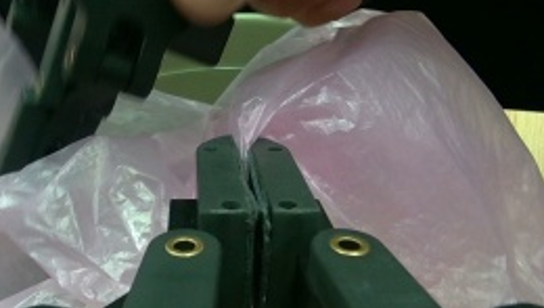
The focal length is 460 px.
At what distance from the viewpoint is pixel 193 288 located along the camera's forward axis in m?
0.063

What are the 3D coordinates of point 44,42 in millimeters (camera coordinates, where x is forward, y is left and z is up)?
(163, 86, 42)

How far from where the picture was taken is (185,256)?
0.228ft

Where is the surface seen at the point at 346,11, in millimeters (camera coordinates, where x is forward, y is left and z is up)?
(165, -25, 49)

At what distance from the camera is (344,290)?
2.59 inches

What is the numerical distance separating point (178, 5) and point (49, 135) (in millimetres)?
53

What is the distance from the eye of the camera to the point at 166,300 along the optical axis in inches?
2.36

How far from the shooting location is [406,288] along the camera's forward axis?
67 mm

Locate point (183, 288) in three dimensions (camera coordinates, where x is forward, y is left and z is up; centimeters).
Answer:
(6.3, 1.3, -1.9)

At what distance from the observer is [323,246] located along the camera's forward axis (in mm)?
76

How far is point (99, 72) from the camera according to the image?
0.106m

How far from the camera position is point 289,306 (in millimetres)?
87

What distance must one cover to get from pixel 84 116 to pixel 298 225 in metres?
0.071

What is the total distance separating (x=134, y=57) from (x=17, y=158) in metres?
0.046

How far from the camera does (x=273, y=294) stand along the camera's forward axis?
8.6 centimetres

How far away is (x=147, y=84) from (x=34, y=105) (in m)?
0.037
